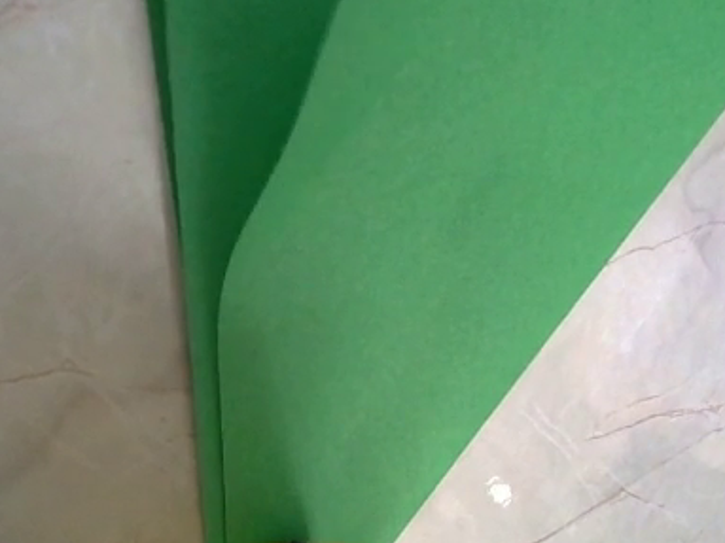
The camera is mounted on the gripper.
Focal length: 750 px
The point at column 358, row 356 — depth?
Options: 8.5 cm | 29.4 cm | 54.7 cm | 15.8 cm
8.5 cm
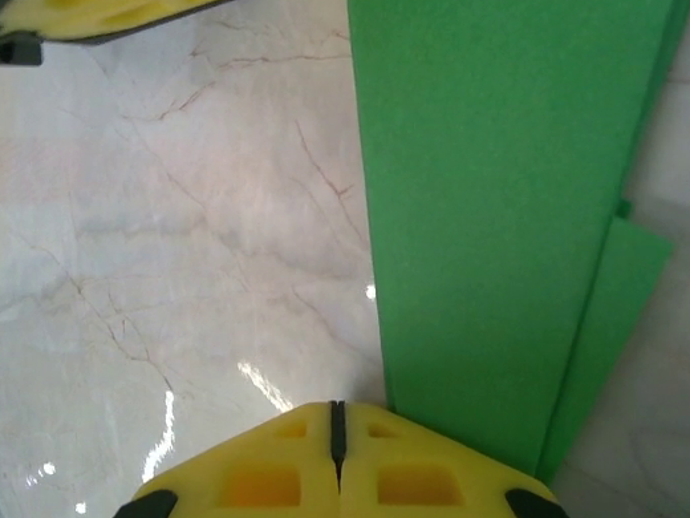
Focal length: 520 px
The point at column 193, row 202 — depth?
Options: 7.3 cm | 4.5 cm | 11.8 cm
11.8 cm
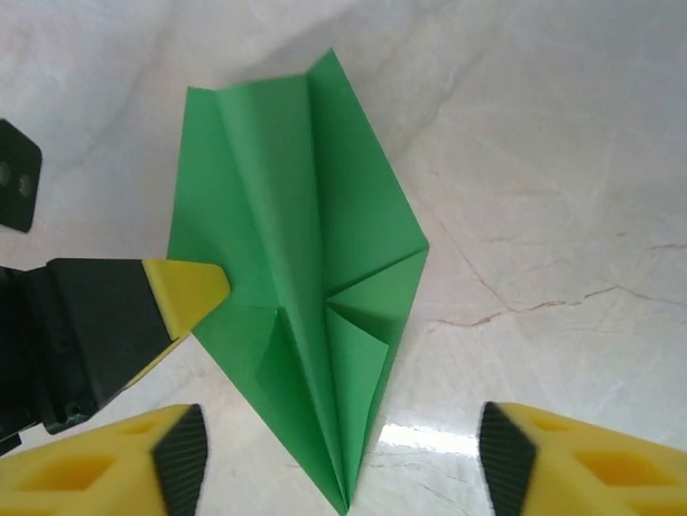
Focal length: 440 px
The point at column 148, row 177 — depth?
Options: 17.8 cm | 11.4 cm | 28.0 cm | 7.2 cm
28.0 cm
